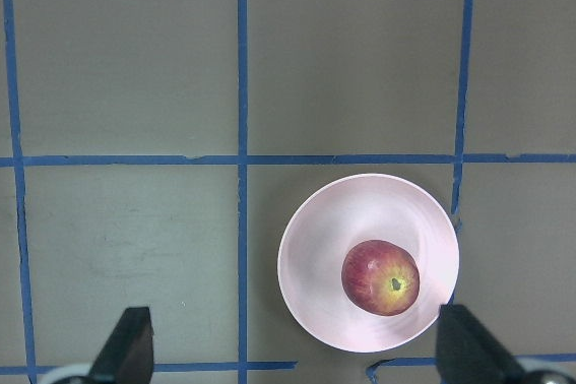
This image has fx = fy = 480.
Question: how much to nudge the hand left or right for the apple @ 382,278
Use meters.
Answer: right 0.102

Question: Distance, please: fingertips to the plate @ 327,266. Use meters. Just the number.
Answer: 0.377

